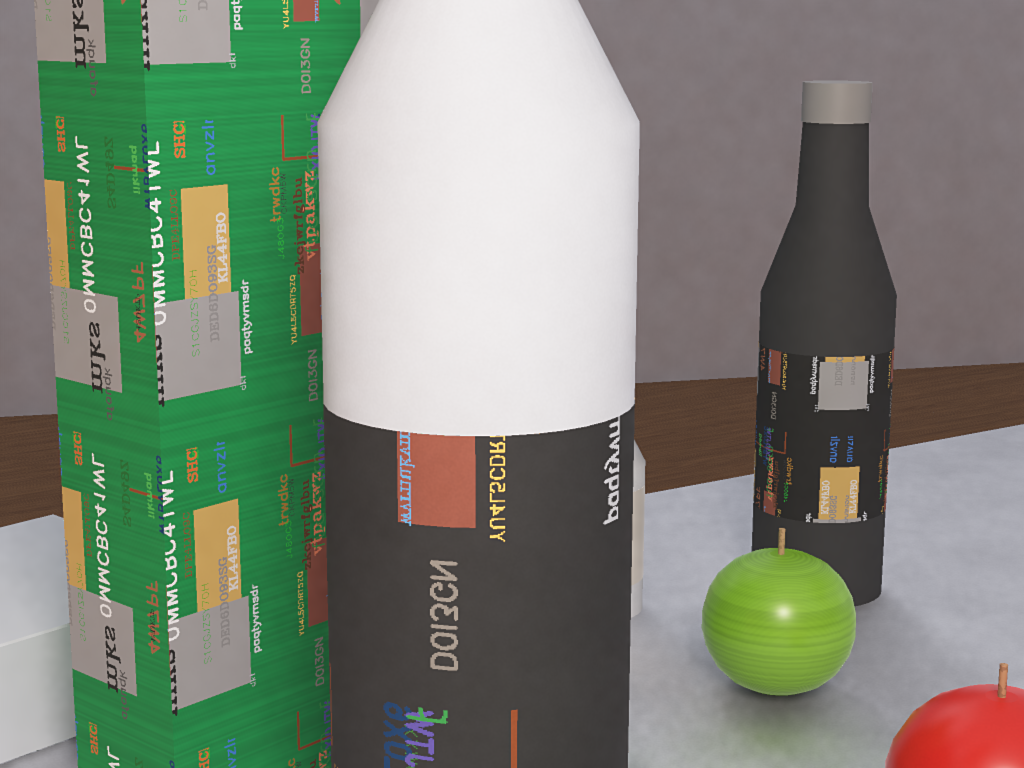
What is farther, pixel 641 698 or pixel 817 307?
pixel 817 307

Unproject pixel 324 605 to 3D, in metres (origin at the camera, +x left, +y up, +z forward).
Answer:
(0.064, -0.075, 0.579)

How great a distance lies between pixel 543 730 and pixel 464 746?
0.86 inches

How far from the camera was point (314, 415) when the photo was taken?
1.847 ft

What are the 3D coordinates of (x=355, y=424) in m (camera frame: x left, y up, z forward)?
(0.042, -0.011, 0.454)

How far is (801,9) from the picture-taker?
4141 mm

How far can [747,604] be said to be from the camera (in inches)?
25.44

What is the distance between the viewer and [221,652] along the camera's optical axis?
1.796ft

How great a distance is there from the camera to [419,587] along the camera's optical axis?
45.2 cm

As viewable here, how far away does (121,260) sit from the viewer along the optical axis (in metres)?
0.515

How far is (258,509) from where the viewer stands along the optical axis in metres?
0.550

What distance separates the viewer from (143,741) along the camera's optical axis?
54.9 cm

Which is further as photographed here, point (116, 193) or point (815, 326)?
point (815, 326)

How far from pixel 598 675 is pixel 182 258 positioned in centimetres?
17.6

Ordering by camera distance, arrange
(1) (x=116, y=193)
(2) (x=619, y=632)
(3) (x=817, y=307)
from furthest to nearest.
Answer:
(3) (x=817, y=307) > (1) (x=116, y=193) > (2) (x=619, y=632)

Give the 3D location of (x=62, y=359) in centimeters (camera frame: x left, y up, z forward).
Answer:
(14.3, 0.8, 54.4)

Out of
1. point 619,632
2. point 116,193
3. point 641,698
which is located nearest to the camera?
point 619,632

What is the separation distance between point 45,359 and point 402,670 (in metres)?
3.571

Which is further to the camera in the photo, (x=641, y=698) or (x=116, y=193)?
(x=641, y=698)

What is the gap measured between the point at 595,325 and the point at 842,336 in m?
0.313

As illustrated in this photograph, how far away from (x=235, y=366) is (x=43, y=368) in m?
3.485

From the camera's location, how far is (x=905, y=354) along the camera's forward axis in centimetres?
440.9

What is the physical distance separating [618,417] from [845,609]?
0.227 metres
